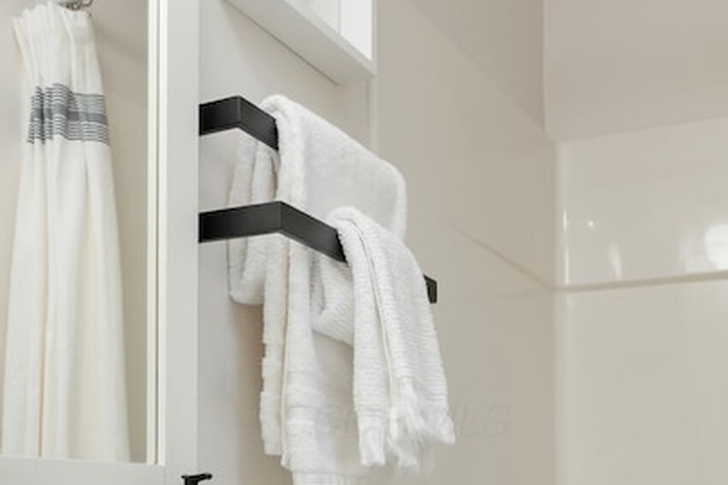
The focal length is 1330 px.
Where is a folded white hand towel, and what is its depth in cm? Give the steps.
Pixel: (310, 293)
Edges: (299, 103), (310, 484)
Apparent size = √((310 − 299)² + (484 − 103)²) = 381 px
Real size ≈ 41.4 cm
Depth = focal length × real size ÷ apparent size = 1330 × 41.4 ÷ 381 = 144.5 cm
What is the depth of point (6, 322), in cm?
117.7
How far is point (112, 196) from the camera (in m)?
1.309
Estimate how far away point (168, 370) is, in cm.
134.7
